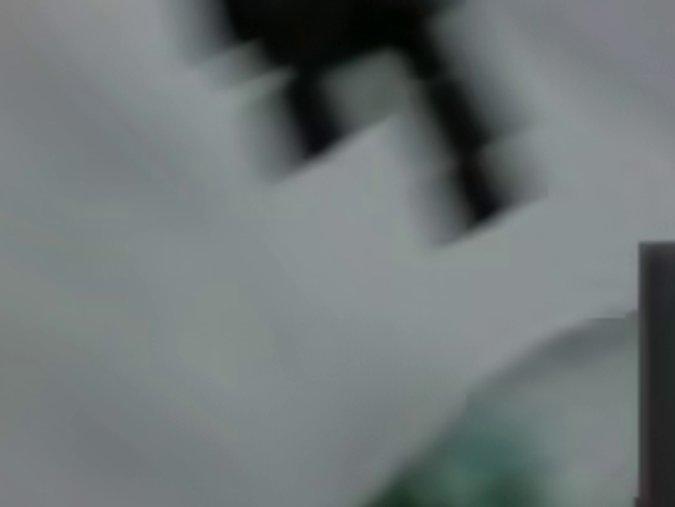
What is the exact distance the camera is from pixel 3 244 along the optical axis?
1.699 feet

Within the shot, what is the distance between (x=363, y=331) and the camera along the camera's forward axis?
1.994 feet

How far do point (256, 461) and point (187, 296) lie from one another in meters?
0.07

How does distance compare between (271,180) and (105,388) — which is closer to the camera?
(105,388)

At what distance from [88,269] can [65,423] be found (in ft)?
0.24

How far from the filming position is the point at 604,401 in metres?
0.39

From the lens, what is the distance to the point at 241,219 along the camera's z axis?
24.02 inches

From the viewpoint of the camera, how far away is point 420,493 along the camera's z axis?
41.8 centimetres

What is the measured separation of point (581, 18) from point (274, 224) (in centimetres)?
31.2

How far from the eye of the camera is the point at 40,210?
0.54m

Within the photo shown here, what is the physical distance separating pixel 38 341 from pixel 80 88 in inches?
5.59

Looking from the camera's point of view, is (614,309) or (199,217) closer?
(199,217)

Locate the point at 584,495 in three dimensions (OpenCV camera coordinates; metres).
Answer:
(0.067, 0.065, 0.405)

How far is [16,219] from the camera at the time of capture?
53.0 cm

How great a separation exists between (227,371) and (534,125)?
0.34 meters

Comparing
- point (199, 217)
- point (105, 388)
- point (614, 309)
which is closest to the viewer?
point (105, 388)

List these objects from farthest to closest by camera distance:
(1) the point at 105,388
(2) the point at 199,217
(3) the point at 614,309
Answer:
(3) the point at 614,309, (2) the point at 199,217, (1) the point at 105,388

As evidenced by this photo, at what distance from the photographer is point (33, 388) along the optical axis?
482 mm

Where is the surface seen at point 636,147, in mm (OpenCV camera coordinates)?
(176, -62, 887)

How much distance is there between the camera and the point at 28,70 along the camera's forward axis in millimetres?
590

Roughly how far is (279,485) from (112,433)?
0.06 metres

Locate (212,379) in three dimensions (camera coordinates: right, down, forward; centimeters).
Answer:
(-4.5, 4.5, 53.6)
